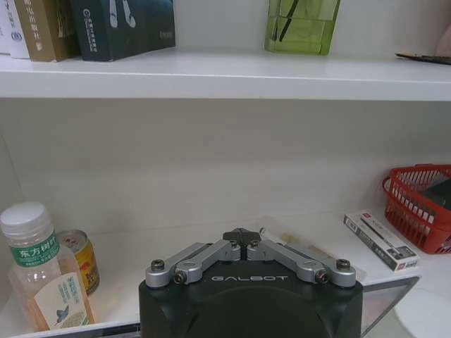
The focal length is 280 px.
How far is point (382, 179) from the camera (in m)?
0.641
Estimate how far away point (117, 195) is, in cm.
51.1
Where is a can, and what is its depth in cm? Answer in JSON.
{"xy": [75, 239], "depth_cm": 40.4}
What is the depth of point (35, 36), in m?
0.208
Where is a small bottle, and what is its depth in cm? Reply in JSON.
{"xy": [44, 274], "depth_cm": 29.2}
